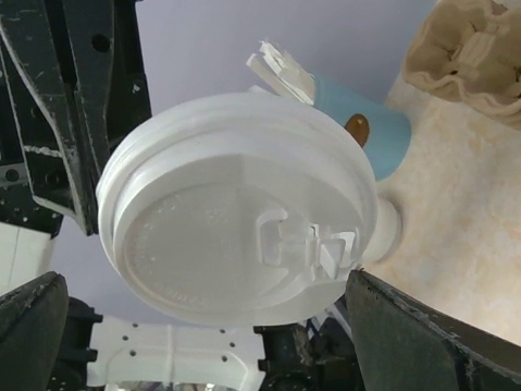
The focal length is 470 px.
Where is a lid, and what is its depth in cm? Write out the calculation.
Position in the image: (236, 190)
Edge pixels: (99, 214), (376, 204)
Span in pixels = √((376 - 99)² + (214 - 204)²) = 277 px
Actual span ≈ 7.9 cm
Distance from the camera = focal length · actual span / span in pixels = 470 · 7.9 / 277 = 13.4 cm
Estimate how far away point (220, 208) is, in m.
0.129
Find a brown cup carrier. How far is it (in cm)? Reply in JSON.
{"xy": [518, 62], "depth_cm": 46.3}
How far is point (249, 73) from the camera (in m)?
0.716
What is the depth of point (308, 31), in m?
0.705
